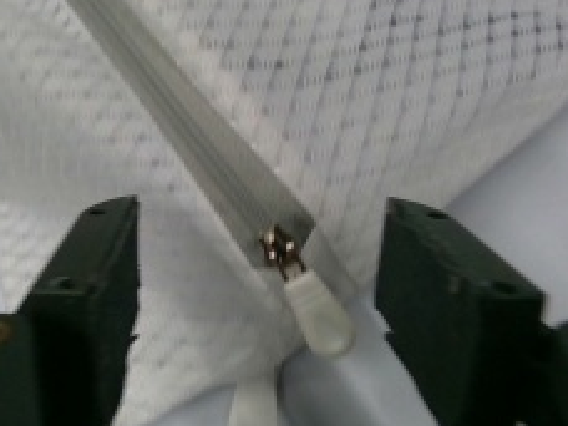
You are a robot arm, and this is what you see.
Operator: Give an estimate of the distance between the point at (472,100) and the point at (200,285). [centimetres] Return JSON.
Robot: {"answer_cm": 8.7}
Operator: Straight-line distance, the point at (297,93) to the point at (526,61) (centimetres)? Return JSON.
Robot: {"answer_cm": 6.3}
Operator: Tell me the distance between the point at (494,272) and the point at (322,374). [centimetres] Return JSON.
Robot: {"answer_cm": 7.0}
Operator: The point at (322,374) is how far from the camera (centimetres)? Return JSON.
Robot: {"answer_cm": 13.6}
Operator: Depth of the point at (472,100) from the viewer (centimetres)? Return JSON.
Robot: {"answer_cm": 15.1}
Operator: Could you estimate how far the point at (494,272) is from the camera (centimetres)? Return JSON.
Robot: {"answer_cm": 7.7}
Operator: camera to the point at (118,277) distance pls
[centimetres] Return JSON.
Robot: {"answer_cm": 7.9}
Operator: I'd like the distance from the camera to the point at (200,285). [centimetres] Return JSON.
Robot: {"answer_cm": 13.7}
